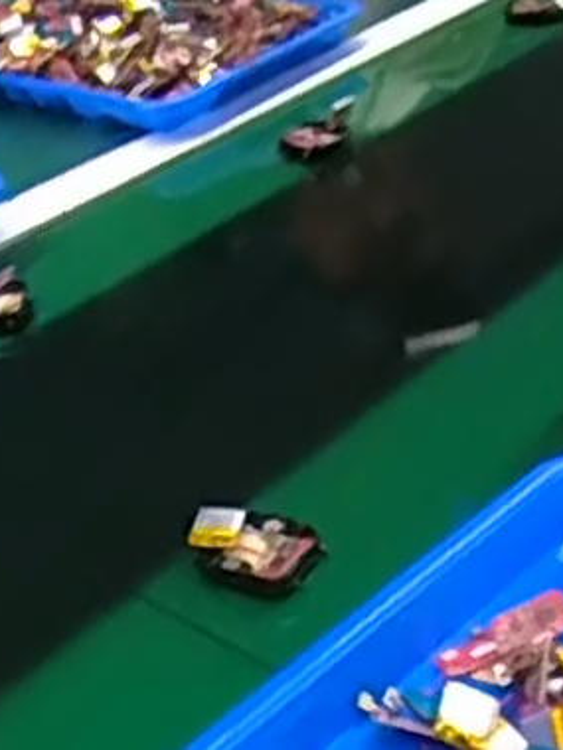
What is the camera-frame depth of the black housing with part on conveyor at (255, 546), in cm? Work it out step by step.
Edge pixels: (189, 526), (314, 568)
Real span across the line of sight ≈ 5.4 cm
Apparent span = √((314 − 189)² + (568 − 526)²) = 132 px
Focal length ≈ 1320 px
Distance from the camera = focal length × real span ÷ apparent span = 1320 × 5.4 ÷ 132 = 54.0 cm
